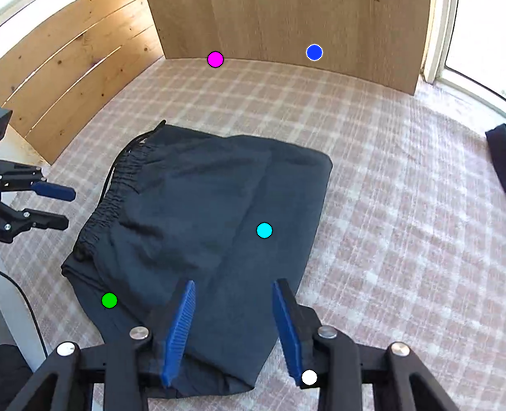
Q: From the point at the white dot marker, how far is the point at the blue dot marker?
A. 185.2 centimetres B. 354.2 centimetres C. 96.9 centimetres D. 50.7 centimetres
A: D
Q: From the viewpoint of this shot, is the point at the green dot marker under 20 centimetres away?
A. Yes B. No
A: B
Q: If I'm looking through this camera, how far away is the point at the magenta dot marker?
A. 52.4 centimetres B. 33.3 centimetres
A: A
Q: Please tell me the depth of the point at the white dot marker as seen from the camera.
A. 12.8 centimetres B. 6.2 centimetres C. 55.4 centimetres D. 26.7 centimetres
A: B
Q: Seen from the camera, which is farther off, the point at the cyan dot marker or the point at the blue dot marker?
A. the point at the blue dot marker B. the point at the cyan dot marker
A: A
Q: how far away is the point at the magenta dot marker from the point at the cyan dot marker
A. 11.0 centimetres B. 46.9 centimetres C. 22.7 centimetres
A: B
